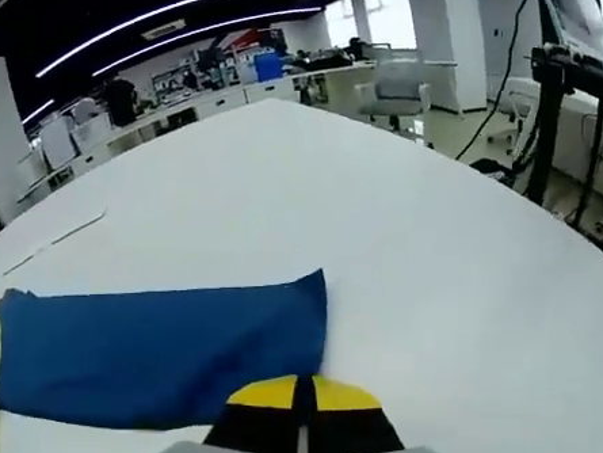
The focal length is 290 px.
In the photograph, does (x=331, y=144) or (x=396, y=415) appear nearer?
(x=396, y=415)

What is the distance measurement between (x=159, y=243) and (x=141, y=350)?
12.9 cm

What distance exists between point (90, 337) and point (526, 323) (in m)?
0.285

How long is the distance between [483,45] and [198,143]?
4.548 m

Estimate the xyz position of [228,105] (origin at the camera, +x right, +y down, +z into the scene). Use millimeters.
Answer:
(-570, -961, 2059)

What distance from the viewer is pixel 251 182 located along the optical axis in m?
0.323

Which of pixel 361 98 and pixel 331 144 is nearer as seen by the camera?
pixel 331 144

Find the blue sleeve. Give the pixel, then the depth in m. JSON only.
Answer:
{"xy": [149, 343], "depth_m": 0.149}

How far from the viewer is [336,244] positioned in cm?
19.8

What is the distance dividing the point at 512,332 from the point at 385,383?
0.073 m

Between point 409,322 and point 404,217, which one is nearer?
point 409,322

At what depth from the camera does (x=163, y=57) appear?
194.13 inches

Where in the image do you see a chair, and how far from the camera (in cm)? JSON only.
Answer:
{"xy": [392, 106], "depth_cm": 212.4}

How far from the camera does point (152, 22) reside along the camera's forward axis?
3949 millimetres

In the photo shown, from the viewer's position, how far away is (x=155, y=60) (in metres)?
4.892

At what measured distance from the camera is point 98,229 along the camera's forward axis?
32.7 centimetres

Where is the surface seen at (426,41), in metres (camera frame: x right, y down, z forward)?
(1.729, -2.616, 3.114)

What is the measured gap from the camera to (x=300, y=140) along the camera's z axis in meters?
0.424

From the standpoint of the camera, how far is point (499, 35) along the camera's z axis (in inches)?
106.58
